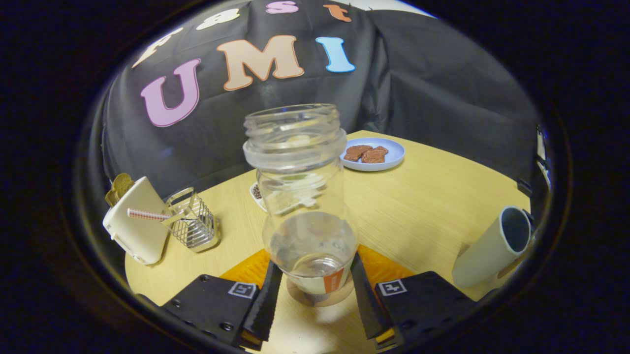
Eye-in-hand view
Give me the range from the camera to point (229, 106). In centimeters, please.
44.5 cm or so.
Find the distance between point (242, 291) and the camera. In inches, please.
It's roughly 2.4 in from the lens.
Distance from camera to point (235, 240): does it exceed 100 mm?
yes
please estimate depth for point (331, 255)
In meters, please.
0.092 m from the camera.
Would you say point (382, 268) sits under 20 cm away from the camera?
yes
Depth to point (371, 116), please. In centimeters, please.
73.5 cm, roughly.
